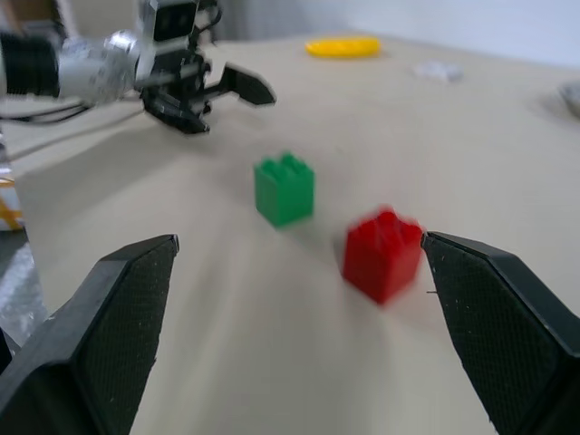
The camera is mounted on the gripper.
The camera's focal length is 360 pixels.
Query: A horizontal line sweeps up the photo from the bottom edge. Which of the red cube at pixel <383, 245> or the green cube at pixel <285, 178> does it touch first?
Result: the red cube
Query: Does nudging the red cube at pixel <383, 245> on its right side, as the camera sees it, move it farther or closer, relative to the green cube at pixel <285, 178>?
Result: closer
Query: To slide the green cube at pixel <285, 178> until it touches the red cube at pixel <383, 245>, which way, left or right, must the green cube at pixel <285, 178> be pushed as seen in the image?
Result: right
Query: Suppose the image is mirrored top-to-bottom; is the red cube at pixel <383, 245> then positioned higher in it than the green cube at pixel <285, 178>?
Result: yes
